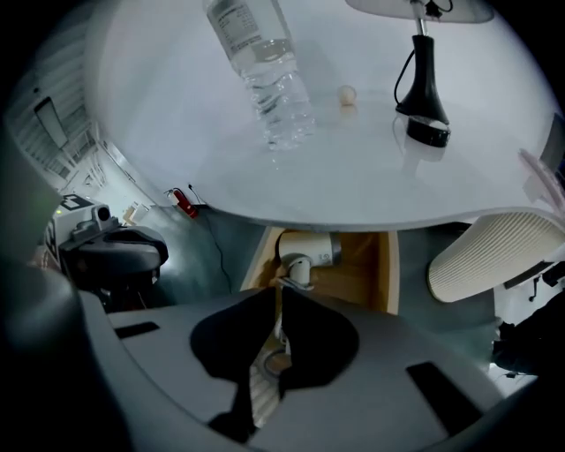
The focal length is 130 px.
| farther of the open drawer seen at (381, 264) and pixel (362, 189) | the open drawer seen at (381, 264) |
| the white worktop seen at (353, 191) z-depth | 8 centimeters |
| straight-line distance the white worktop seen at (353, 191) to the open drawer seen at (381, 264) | 18 centimeters |
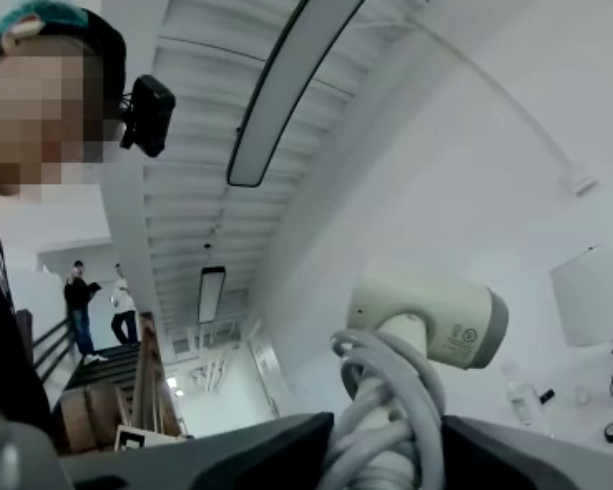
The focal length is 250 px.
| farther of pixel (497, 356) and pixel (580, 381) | pixel (497, 356) |
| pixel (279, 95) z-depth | 110 centimeters |
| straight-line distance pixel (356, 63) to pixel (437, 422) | 173 centimeters |
